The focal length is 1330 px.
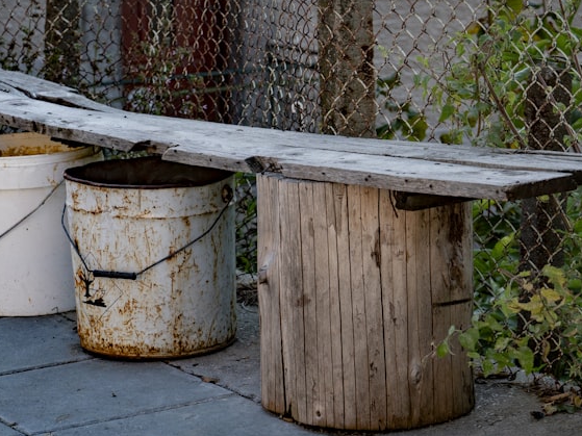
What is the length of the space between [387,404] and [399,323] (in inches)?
11.1

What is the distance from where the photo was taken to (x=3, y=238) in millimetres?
5775

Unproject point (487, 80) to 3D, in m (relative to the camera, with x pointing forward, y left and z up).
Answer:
(4.67, -0.69, 0.48)

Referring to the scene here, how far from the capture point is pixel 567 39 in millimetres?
5233

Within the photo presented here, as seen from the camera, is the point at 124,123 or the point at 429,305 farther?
the point at 124,123

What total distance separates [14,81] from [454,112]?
2.51 m

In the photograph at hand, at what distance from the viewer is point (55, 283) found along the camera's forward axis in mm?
5895

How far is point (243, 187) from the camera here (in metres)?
7.49

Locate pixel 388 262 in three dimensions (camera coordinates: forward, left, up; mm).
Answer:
(4311, -317, -145)

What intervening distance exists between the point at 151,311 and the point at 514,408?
148 centimetres

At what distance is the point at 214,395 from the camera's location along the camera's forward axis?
4.86 m

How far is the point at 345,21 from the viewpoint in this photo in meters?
5.38

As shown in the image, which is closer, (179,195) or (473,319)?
(473,319)

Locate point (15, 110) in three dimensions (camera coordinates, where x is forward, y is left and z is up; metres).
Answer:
(5.75, 1.20, 0.47)

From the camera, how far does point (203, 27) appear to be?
32.4 ft

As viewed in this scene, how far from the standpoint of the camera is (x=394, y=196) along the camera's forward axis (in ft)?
14.0

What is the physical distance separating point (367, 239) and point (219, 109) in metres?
4.62

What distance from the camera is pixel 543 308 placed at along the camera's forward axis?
13.6 ft

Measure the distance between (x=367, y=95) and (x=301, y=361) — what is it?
1.38m

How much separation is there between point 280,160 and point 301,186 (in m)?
0.12
